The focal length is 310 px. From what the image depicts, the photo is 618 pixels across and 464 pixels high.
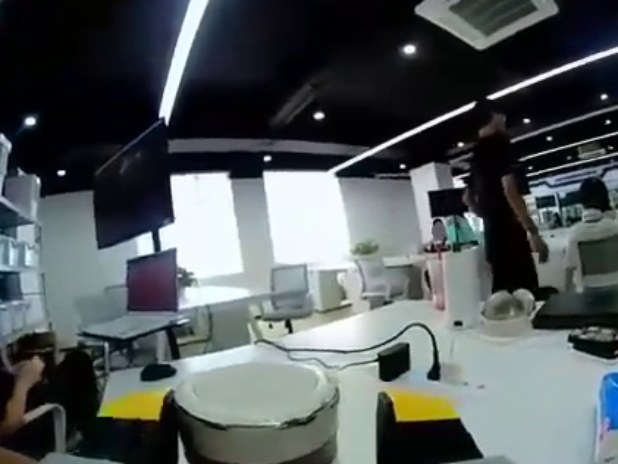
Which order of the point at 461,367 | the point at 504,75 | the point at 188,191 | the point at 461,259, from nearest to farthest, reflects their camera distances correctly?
the point at 461,367
the point at 461,259
the point at 504,75
the point at 188,191

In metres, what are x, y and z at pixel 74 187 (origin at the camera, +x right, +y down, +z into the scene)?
(-3.585, -0.778, 3.754)

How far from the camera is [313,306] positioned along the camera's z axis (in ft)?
11.056

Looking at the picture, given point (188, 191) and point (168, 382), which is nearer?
point (168, 382)

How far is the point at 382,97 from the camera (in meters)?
3.796

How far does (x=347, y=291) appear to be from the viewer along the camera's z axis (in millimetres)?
4770

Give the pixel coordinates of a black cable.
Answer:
(375, 348)

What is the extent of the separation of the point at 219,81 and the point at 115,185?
2424mm

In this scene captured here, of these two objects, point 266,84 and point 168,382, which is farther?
point 266,84

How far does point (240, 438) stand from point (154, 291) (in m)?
1.085

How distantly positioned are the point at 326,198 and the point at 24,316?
5.155 m

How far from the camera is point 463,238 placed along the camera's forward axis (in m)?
3.847

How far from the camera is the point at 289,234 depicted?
17.571ft

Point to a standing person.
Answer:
[507, 206]

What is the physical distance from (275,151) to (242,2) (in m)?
3.487

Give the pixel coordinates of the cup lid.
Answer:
[257, 411]

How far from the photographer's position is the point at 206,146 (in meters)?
4.226

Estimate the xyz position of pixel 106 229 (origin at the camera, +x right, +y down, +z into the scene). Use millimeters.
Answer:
(-837, -23, 1093)

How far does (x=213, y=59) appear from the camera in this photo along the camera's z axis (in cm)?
259.6

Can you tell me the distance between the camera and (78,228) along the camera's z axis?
3674 millimetres
